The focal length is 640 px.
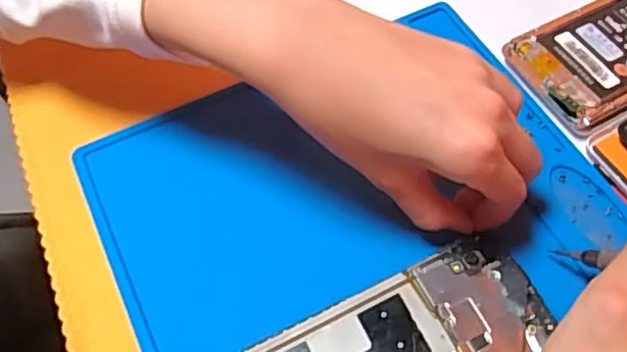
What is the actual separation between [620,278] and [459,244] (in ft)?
0.312

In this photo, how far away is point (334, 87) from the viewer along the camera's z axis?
0.243 metres

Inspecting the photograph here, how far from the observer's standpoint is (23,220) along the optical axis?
1.714 ft

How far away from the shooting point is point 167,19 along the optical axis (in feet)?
0.863

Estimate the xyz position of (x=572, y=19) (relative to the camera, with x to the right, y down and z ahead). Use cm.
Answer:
(15.2, -9.2, 35.4)

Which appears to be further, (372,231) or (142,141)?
(142,141)

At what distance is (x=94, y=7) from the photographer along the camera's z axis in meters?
0.281

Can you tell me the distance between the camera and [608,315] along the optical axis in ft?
0.662

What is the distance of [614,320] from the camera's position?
200 millimetres

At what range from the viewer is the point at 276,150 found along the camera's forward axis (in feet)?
1.118

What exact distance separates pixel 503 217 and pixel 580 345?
0.289ft

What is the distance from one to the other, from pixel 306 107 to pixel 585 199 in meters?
0.155

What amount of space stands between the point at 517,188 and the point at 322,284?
0.098 m

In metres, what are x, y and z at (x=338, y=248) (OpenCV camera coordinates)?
(0.013, 0.034, 0.304)

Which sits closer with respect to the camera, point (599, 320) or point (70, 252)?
point (599, 320)

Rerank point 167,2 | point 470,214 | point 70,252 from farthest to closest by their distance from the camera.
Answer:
point 70,252 → point 470,214 → point 167,2

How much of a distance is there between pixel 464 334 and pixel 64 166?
219 mm

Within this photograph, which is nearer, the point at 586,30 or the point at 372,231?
the point at 372,231

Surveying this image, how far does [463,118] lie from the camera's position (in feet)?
0.773

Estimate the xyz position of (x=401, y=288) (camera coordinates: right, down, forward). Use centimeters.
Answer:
(4.1, 5.1, 28.7)

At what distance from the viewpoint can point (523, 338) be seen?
26.5cm

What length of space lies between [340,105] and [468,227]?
94mm

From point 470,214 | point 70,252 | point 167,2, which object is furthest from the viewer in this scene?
point 70,252
